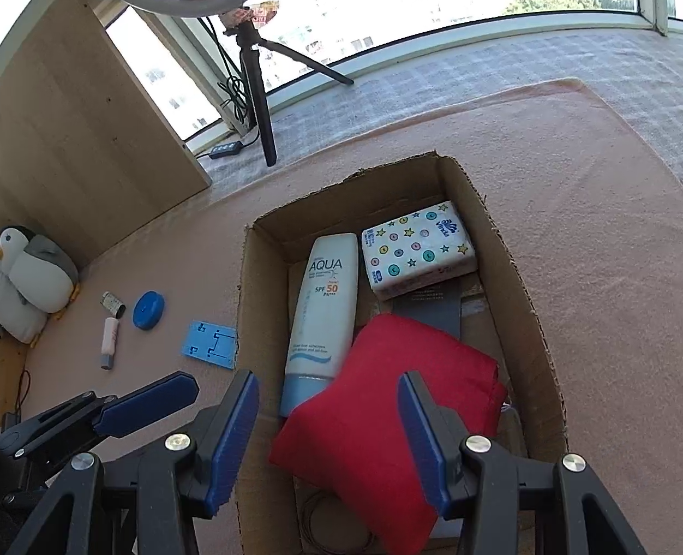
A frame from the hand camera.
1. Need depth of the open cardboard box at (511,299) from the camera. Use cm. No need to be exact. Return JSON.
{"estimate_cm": 17}
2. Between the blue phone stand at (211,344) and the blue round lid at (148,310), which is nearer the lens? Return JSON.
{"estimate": "blue phone stand"}
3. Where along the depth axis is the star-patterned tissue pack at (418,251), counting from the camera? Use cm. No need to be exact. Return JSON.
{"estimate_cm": 22}
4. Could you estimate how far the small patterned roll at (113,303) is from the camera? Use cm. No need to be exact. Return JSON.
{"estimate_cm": 40}
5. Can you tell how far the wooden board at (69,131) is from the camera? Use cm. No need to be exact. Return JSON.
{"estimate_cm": 35}
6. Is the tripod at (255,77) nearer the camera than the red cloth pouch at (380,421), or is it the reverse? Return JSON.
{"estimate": "red cloth pouch"}
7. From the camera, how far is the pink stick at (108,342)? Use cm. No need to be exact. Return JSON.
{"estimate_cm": 36}
